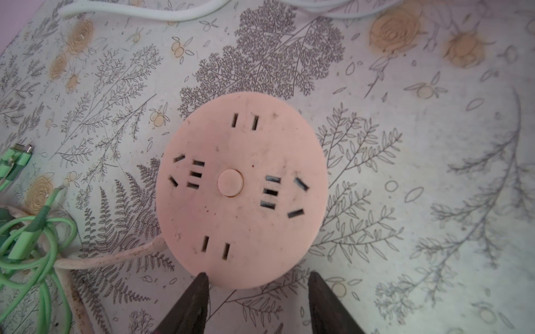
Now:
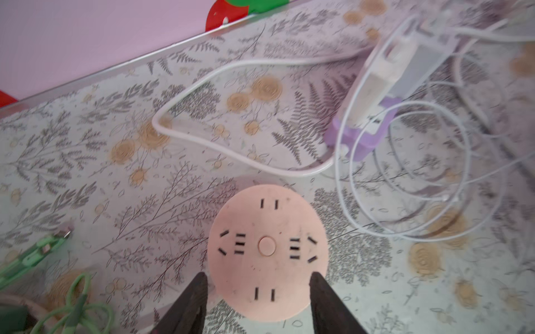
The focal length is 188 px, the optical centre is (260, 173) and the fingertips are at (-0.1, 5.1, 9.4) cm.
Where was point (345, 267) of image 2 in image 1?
[282, 83]
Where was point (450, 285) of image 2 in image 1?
[437, 48]
